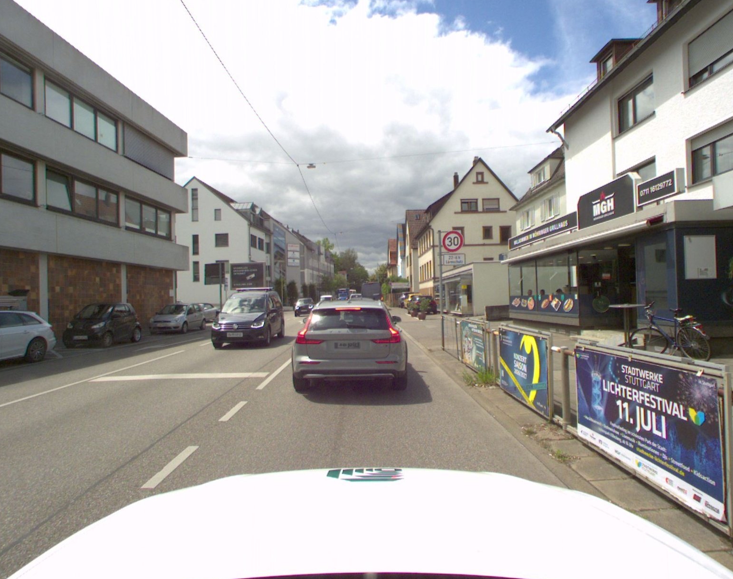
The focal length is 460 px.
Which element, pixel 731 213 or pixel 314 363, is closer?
pixel 314 363

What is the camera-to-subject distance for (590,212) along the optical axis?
1310cm

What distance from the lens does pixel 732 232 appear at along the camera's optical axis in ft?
30.9

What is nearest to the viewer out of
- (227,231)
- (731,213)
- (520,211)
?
(731,213)

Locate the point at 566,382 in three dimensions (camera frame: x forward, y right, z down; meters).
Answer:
(4.90, 2.12, 0.98)

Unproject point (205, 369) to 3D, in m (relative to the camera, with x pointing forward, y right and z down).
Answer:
(9.91, -3.50, 1.71)

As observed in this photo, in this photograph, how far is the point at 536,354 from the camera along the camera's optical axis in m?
5.51

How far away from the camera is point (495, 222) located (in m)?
41.9

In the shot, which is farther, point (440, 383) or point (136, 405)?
point (440, 383)

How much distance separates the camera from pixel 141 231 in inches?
995

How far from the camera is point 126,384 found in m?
8.51

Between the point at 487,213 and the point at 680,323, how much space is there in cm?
3438

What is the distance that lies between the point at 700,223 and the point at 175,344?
615 inches

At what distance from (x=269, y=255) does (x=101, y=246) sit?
145ft

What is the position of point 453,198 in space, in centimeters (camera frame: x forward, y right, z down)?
(4200, 791, -810)

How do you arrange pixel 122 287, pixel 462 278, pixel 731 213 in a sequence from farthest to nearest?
pixel 462 278 → pixel 122 287 → pixel 731 213

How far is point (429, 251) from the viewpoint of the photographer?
1738 inches

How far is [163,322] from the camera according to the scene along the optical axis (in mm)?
21191

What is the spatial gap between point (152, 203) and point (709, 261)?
1013 inches

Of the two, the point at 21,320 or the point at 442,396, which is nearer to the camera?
the point at 442,396

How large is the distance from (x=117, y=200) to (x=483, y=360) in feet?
70.9

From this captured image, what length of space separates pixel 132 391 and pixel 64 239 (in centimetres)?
1402

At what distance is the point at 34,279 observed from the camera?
57.3 ft
